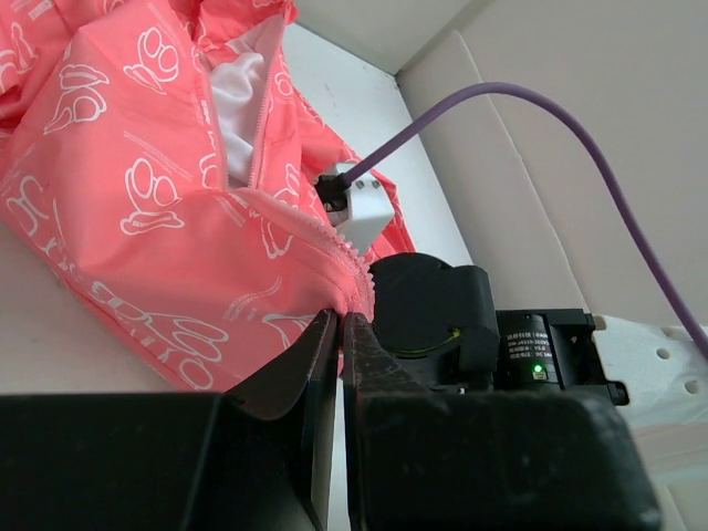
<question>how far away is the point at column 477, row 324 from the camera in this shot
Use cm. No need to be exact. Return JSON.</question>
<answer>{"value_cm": 20}</answer>
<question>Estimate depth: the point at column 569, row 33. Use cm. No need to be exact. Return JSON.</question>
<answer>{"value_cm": 74}</answer>
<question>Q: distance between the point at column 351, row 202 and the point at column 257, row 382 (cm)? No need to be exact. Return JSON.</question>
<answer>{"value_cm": 20}</answer>
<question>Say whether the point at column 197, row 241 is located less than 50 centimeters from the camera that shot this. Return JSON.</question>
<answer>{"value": true}</answer>
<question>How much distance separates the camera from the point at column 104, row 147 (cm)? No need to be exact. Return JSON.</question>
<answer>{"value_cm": 24}</answer>
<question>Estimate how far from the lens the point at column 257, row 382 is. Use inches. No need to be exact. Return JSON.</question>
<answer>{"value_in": 3}</answer>
